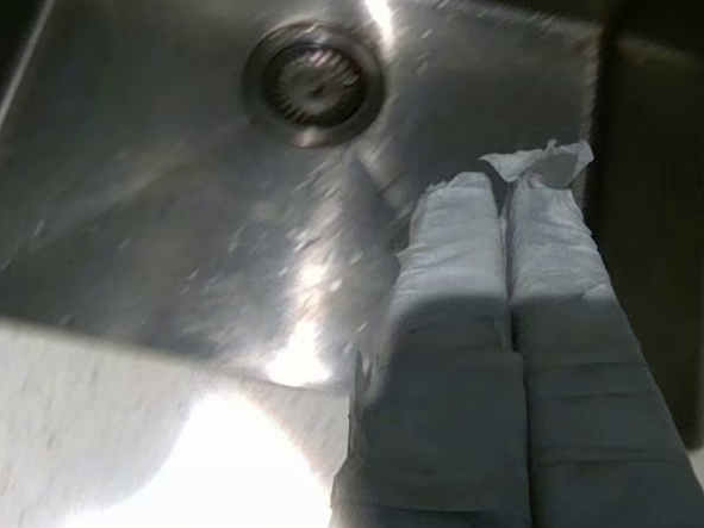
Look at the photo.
Q: dist pixel x=156, y=330 to the sink seen at x=155, y=213 in cm? Leave out the unit.
A: 9.2
Q: Say the depth of the sink seen at x=155, y=213. I need it in cm. Leave out the unit.
A: 59.6
Q: Give me the depth of pixel x=462, y=94. I need it in cm. Leave out the unit.
A: 63.1
Q: Is it the case that pixel x=317, y=161 lies farther from the camera than pixel x=186, y=465? Write 1 for yes and 0 for no.
A: 1
Q: Depth estimate for pixel x=134, y=227, please. I need it in cm. Leave out the unit.
A: 59.2
